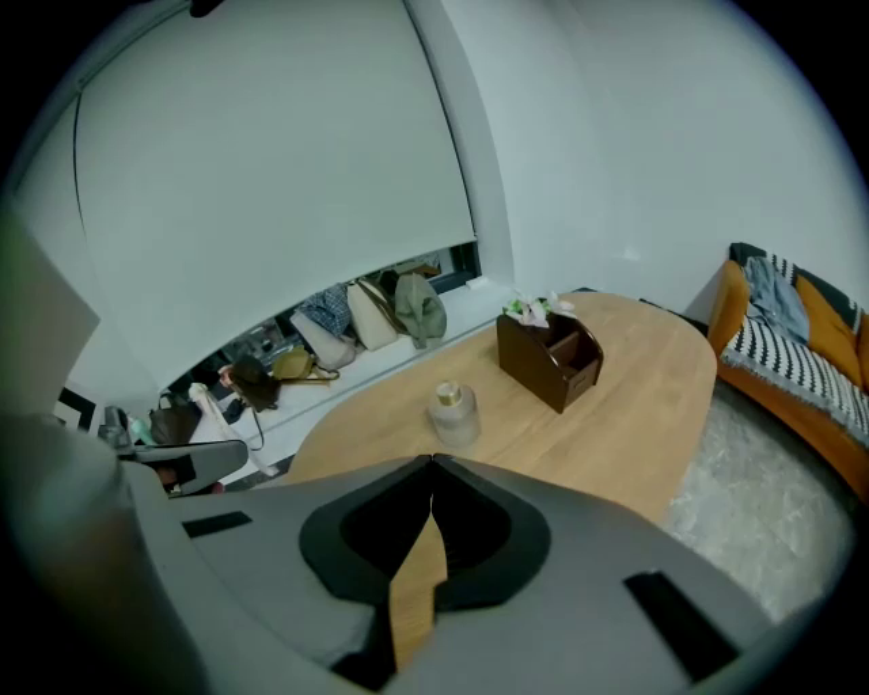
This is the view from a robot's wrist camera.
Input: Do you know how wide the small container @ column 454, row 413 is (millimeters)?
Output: 59 millimeters
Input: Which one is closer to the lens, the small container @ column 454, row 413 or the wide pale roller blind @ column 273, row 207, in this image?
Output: The small container
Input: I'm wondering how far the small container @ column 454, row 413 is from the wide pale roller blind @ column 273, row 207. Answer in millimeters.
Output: 885 millimeters
